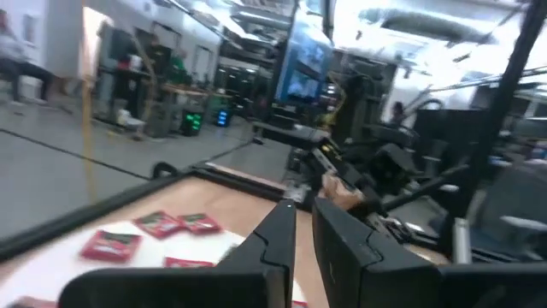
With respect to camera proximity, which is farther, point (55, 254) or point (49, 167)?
point (49, 167)

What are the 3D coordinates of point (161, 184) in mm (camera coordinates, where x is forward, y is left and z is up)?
(676, 279, -66)

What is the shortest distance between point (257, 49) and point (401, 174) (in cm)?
557.4

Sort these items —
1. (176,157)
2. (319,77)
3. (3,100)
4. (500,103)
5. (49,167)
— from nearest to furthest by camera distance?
(500,103) < (319,77) < (49,167) < (176,157) < (3,100)

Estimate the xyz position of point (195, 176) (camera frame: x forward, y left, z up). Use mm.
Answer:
(812, 236, -56)

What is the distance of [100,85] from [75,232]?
515.8 centimetres

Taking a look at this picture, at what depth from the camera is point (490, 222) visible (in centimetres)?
168.5

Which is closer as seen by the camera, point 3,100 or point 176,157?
point 176,157

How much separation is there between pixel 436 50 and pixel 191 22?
4.433 m

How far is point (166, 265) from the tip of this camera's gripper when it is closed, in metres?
0.374

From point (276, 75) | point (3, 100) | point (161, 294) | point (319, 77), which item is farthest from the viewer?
point (3, 100)

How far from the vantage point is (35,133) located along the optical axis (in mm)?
3397

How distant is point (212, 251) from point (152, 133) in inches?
183.84

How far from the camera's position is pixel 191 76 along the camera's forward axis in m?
5.393

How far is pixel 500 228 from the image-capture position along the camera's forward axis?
1.602 m

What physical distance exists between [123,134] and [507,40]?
20.582ft

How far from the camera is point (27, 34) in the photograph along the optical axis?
175.04 inches

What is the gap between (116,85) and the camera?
4.587 m

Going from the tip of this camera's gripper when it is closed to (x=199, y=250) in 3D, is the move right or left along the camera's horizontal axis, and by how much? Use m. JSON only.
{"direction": "left", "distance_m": 0.140}

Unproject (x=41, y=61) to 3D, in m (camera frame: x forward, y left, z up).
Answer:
(4.598, 3.937, 1.619)

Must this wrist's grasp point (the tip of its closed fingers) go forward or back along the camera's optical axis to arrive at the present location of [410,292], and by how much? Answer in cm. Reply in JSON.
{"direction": "back", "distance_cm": 6.8}

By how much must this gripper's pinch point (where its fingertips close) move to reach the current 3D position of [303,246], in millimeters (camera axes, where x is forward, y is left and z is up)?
(464, -48, -166)

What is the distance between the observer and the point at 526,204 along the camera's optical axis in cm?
155.3

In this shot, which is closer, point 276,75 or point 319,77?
point 276,75

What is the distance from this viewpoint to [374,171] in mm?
388

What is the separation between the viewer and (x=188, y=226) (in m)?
0.526

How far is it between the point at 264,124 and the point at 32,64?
528.9cm
